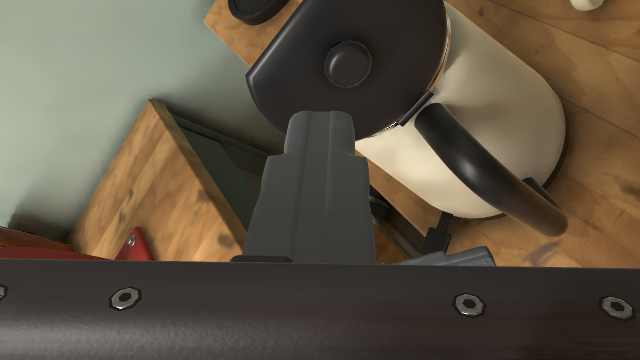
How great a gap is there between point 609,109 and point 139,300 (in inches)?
17.78

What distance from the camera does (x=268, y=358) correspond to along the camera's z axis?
6.3 cm

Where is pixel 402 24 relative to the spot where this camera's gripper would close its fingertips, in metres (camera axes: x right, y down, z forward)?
(0.043, -0.069, 0.097)

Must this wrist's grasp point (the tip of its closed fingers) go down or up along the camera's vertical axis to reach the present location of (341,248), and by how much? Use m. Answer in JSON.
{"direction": "down", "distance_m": 0.028}

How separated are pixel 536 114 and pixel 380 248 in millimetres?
920

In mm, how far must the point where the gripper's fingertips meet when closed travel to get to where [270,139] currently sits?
1112

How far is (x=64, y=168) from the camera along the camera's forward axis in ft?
3.361

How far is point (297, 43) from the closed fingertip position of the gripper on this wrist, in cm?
10.5

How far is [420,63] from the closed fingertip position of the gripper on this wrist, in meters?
0.142

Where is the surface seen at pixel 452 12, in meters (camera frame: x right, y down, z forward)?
(0.089, -0.113, 0.330)

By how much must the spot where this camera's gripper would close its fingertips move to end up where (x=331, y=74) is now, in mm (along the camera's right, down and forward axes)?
(5, -39, 81)

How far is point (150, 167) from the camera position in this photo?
94.2cm

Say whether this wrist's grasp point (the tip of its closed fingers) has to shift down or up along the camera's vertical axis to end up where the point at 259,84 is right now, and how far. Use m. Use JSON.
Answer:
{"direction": "up", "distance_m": 0.037}

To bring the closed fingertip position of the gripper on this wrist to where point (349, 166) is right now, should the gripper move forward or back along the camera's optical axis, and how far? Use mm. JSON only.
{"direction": "back", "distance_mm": 36}

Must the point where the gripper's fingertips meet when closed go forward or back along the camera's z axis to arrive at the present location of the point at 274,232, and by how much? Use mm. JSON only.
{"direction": "back", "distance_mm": 59}

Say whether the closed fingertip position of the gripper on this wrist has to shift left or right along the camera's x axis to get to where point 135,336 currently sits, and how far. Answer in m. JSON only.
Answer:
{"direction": "left", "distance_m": 0.026}

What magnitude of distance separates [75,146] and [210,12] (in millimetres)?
394

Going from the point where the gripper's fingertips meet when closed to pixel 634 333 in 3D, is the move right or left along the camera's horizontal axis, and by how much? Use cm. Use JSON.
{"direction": "right", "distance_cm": 4.2}

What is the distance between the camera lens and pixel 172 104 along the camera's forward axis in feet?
3.507

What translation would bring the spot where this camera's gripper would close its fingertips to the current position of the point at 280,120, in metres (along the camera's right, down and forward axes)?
(-0.023, -0.020, 0.116)
